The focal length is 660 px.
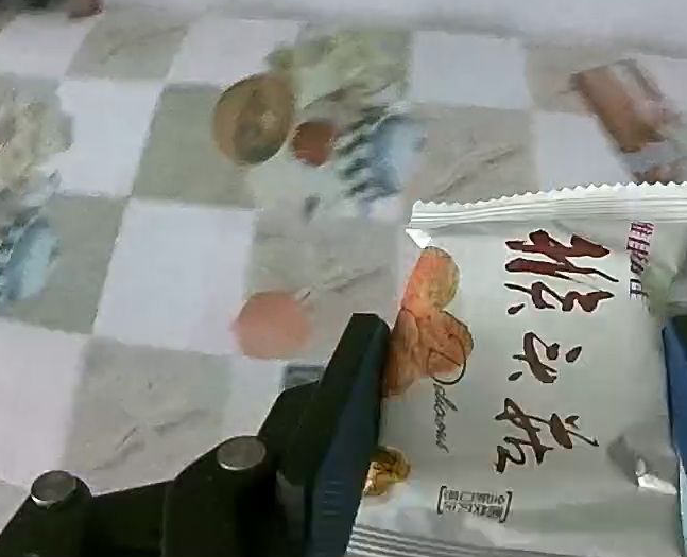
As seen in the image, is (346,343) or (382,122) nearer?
(346,343)

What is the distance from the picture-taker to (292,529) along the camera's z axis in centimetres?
8.0

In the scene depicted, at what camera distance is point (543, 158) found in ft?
0.952

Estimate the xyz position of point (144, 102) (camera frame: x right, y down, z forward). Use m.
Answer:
(-0.102, -0.082, 0.308)

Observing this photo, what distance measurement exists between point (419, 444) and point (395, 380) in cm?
1.3

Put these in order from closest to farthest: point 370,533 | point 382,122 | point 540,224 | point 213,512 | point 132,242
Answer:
point 213,512 < point 370,533 < point 540,224 < point 132,242 < point 382,122

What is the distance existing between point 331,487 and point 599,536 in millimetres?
45

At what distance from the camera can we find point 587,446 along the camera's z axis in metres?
0.104

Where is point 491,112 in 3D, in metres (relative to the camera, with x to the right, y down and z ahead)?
(0.070, -0.080, 0.302)

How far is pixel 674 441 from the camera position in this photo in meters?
0.099

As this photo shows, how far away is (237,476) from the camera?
0.277 ft

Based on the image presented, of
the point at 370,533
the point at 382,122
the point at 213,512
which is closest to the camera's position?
the point at 213,512

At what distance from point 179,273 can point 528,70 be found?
0.663 ft

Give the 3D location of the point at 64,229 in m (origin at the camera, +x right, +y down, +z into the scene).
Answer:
(-0.128, -0.017, 0.278)

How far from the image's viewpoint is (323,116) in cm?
30.3

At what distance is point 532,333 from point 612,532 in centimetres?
4.0

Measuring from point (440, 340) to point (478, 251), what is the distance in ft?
0.071

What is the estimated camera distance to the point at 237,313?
258 millimetres

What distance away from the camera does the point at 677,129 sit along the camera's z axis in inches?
11.63

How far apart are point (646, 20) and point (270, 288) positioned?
0.270 meters

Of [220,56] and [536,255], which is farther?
[220,56]

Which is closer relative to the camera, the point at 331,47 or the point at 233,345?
the point at 233,345

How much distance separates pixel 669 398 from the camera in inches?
4.06
